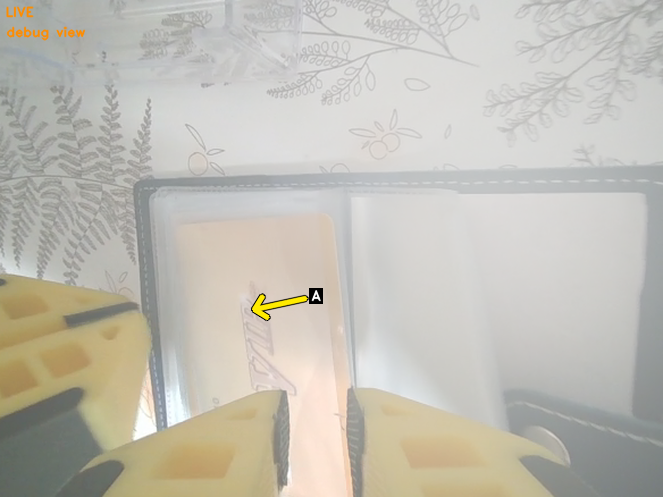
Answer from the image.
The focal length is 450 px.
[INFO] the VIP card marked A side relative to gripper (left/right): Left.
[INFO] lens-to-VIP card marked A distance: 0.131 m.
